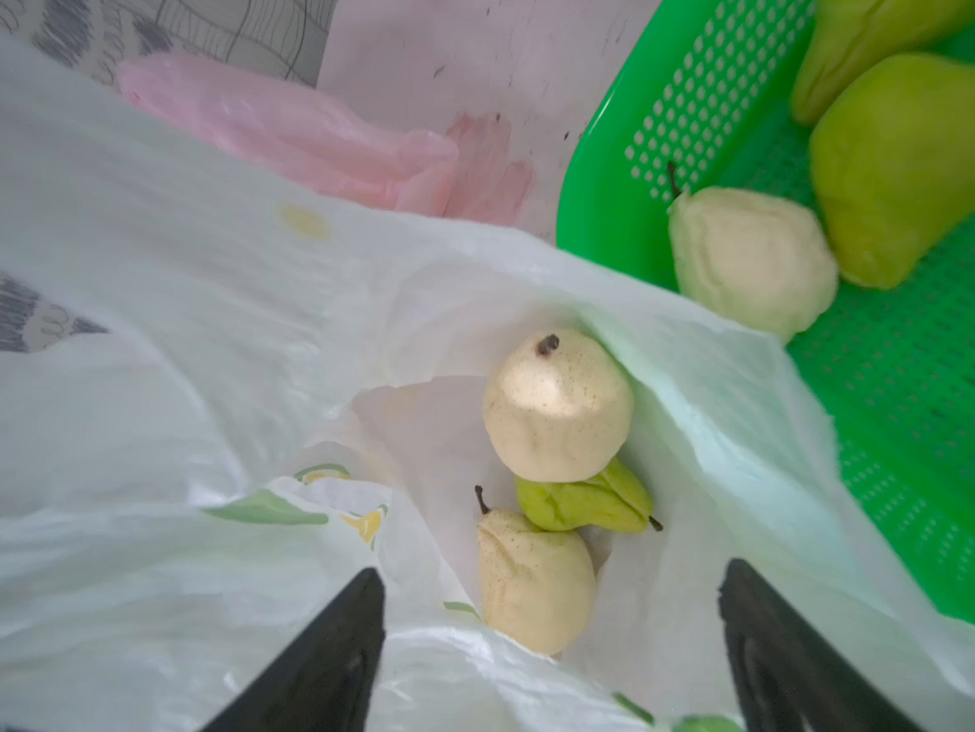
Q: Which border of the image, left or right, is nearer to the bumpy cream pear at x=753, y=259?
1) right
2) left
A: 1)
Q: Sorting detections by x ascending, would the smooth green pear at x=917, y=167 come after or before an object sitting exactly at the image centre?
1) before
2) after
A: 2)
Q: If a divider were set up midway between the small green pear at x=583, y=504 and the bumpy cream pear at x=753, y=259, which compartment would the bumpy cream pear at x=753, y=259 end up in, from the camera's view: right or left?
1) left
2) right
A: 2)
Q: If the smooth green pear at x=917, y=167 were shoved sideways into the small green pear at x=583, y=504, which side of the smooth green pear at x=917, y=167 would take the hit, left or right, as the camera sees it?
1) left
2) right
A: 1)
Q: If a robot cleared objects in order of distance from the camera, nearest first, would the smooth green pear at x=917, y=167 be cleared before the small green pear at x=583, y=504?
1) no
2) yes
A: 2)
